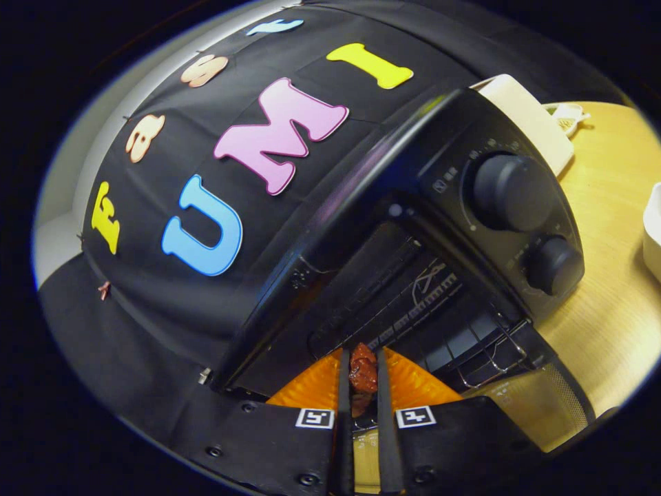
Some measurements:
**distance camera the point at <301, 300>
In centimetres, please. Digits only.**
9.5

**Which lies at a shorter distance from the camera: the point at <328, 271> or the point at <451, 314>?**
point at <328, 271>

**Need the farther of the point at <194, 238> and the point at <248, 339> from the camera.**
point at <194, 238>

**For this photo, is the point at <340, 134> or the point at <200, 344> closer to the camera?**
point at <340, 134>

